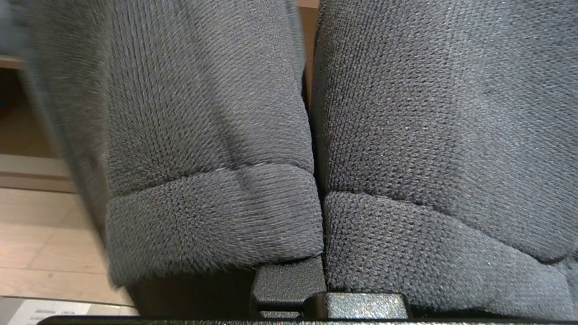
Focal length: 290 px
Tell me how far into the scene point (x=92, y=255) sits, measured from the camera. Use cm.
Roughly 76.6 cm from the viewpoint.
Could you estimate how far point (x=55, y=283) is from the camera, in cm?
Looks like 70.3 cm.
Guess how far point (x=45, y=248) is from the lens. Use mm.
767 mm, roughly.
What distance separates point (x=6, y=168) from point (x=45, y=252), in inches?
About 12.3 in apart.
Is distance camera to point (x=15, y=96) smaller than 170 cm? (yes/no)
yes
